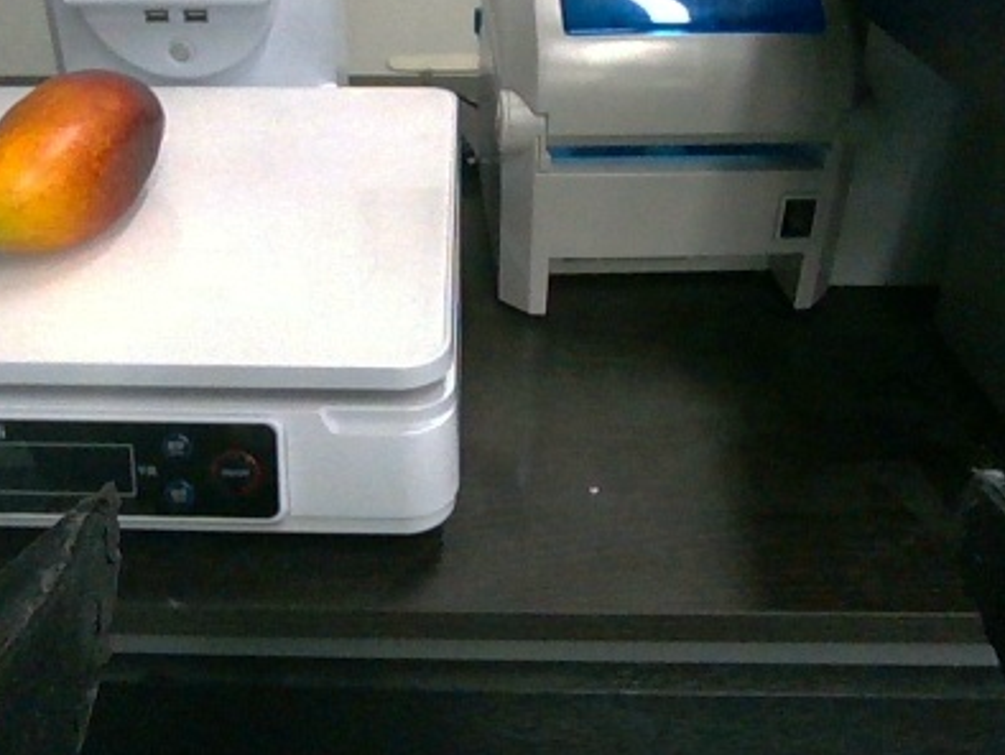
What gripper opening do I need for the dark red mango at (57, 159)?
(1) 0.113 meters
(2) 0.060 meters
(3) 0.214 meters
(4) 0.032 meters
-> (2)
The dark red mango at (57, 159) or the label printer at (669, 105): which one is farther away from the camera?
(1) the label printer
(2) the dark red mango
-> (1)
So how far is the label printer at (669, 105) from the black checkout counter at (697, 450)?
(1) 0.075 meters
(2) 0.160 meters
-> (2)
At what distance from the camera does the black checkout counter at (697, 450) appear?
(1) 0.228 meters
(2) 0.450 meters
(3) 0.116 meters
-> (2)
